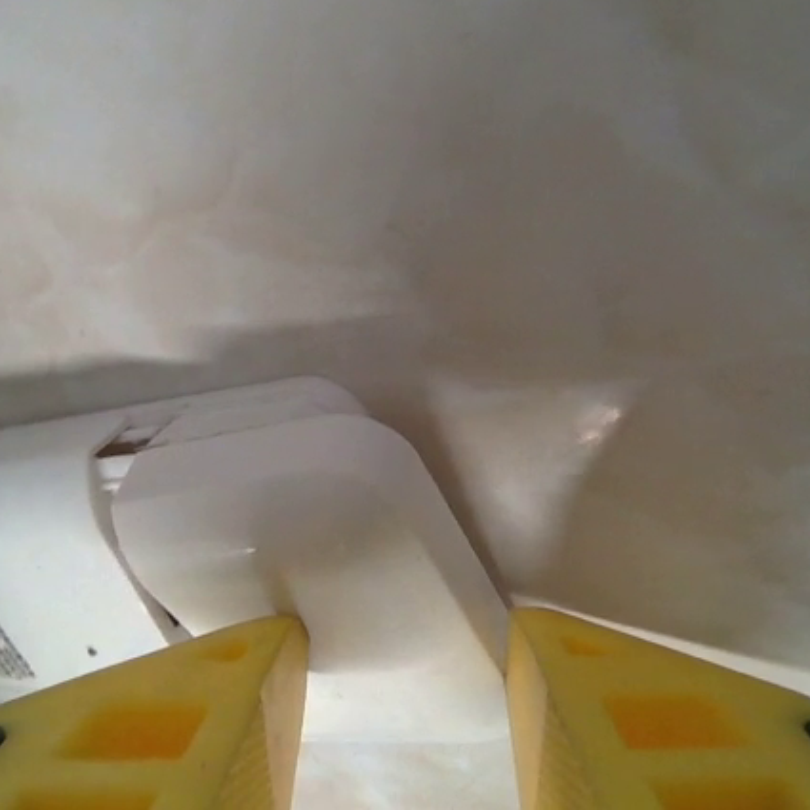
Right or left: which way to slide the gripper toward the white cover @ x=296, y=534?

left

